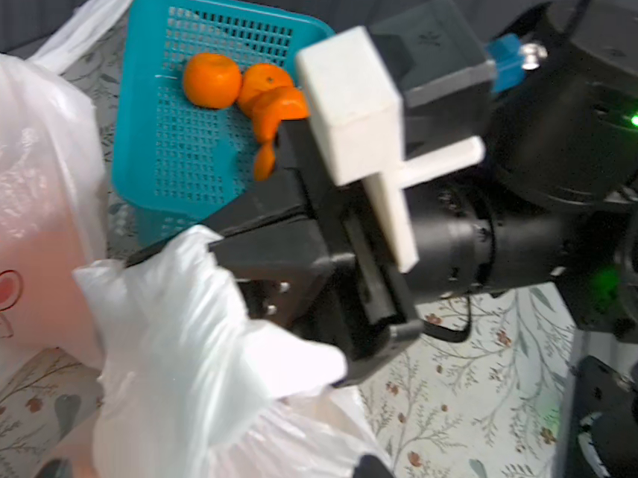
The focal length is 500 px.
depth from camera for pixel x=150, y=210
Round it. 15 inches
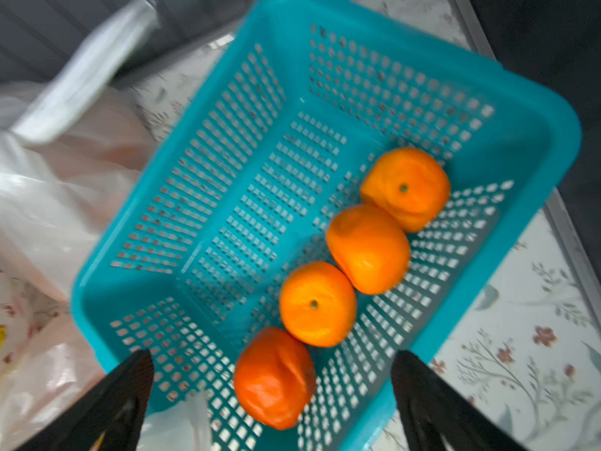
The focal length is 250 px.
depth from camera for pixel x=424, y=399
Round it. 3 inches
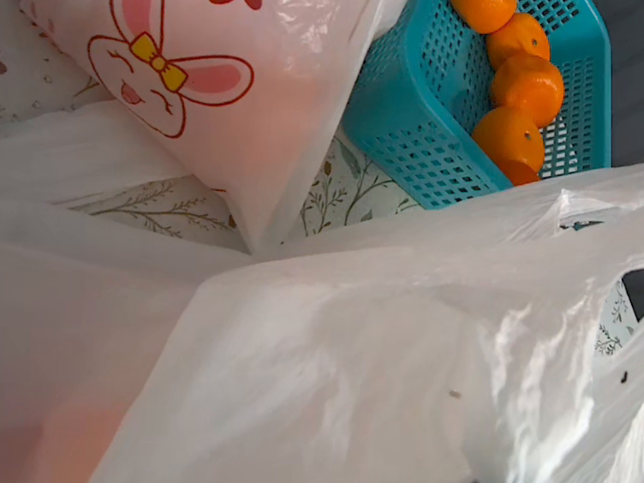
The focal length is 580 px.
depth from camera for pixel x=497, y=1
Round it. 21 inches
